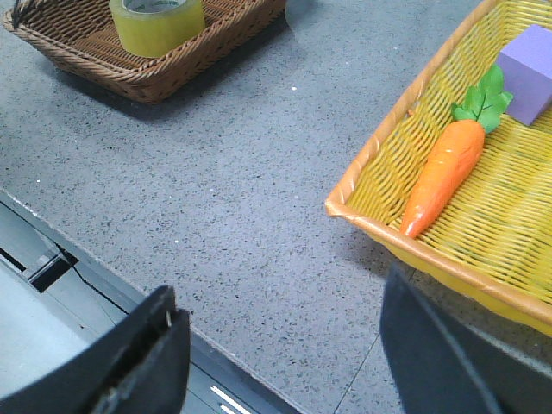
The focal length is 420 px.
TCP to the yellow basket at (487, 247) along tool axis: 20.7 cm
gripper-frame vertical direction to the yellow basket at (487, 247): Down
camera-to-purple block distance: 39.2 cm
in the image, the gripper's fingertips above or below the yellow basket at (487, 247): Below
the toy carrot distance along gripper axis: 25.4 cm
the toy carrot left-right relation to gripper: Right
